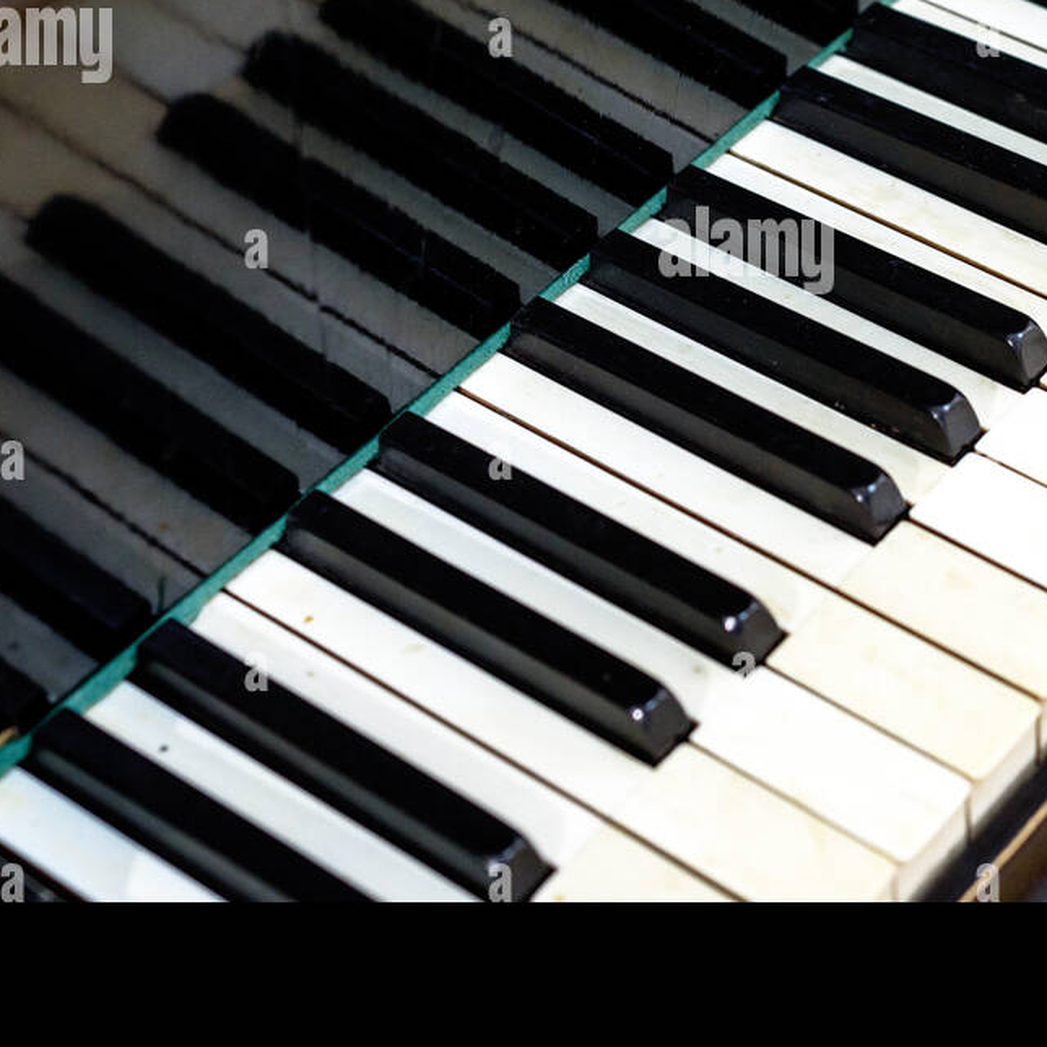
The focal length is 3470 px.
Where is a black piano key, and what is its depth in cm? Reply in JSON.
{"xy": [337, 766], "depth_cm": 63.9}
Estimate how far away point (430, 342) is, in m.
0.70
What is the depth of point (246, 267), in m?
0.66
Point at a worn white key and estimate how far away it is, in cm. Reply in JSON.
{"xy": [582, 763], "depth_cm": 64.3}
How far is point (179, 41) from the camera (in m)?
0.62
